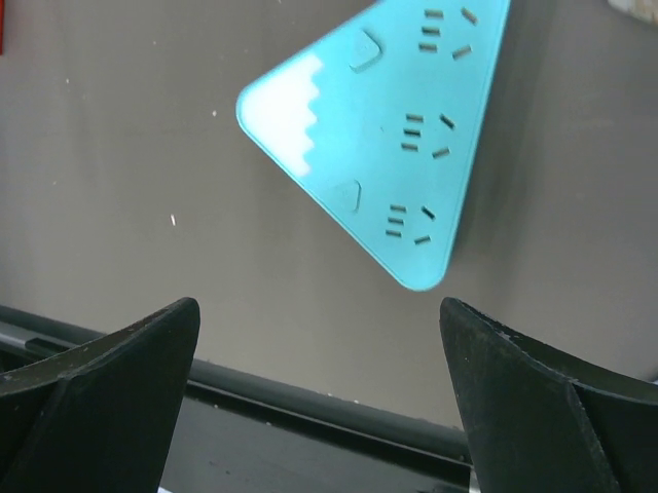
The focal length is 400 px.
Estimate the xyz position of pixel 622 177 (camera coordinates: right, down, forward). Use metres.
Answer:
(0.132, -0.033, 0.179)

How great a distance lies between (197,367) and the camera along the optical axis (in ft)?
1.130

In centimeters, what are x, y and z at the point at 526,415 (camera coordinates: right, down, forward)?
(4.3, 3.6, 8.6)

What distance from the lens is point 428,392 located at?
0.251 meters

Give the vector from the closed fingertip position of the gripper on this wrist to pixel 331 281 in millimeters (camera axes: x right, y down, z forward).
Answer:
(5, 0, 111)

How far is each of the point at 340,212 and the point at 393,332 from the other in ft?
0.303

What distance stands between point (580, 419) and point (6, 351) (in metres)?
0.588

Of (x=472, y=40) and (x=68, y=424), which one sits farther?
(x=472, y=40)

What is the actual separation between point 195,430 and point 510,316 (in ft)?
0.944

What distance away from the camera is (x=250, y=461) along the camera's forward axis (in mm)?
335

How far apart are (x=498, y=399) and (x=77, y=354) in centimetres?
10.0

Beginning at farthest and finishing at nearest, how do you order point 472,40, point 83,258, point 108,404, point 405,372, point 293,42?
1. point 83,258
2. point 405,372
3. point 293,42
4. point 472,40
5. point 108,404

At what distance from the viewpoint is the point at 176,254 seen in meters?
0.315

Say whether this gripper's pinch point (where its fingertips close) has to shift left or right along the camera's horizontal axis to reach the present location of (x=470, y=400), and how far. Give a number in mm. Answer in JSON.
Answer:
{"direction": "right", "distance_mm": 46}

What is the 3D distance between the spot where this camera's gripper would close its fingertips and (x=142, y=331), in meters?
0.063

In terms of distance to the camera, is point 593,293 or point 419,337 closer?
point 593,293

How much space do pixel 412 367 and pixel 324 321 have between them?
6.4cm

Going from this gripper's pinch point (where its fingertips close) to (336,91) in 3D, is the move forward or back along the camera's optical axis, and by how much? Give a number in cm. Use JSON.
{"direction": "forward", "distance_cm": 3.4}

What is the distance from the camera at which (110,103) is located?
0.303 meters

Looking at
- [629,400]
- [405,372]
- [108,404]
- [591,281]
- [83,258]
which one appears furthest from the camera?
[83,258]

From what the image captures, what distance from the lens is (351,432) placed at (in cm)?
29.5

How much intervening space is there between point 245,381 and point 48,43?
0.311 meters

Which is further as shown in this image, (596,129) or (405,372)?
(405,372)

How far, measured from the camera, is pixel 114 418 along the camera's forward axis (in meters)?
0.088

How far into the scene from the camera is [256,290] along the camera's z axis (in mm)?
289

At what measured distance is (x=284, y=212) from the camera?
262 mm

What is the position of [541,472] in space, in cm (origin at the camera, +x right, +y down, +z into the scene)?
(4.3, 4.5, 8.1)
